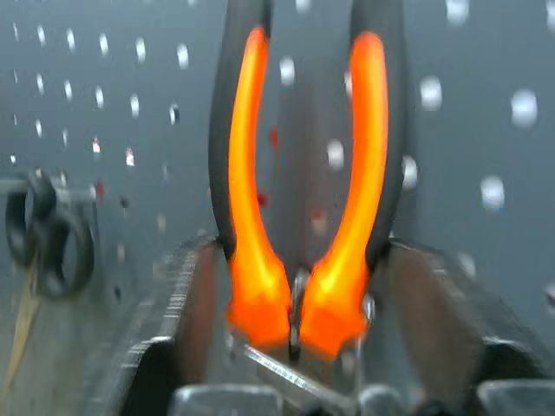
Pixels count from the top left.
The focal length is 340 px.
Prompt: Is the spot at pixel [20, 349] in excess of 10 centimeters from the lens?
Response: yep

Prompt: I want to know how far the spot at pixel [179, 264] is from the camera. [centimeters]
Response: The spot at pixel [179, 264] lies at roughly 8.0 centimeters from the camera.

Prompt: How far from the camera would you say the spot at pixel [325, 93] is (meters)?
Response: The spot at pixel [325, 93] sits 0.131 meters from the camera.

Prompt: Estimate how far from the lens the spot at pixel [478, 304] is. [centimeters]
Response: The distance between the lens and the spot at pixel [478, 304] is 6.6 centimeters.

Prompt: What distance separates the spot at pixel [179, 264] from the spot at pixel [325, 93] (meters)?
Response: Taking depth into account, the spot at pixel [179, 264] and the spot at pixel [325, 93] are 0.088 meters apart.

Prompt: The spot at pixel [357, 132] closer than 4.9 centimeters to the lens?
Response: nope

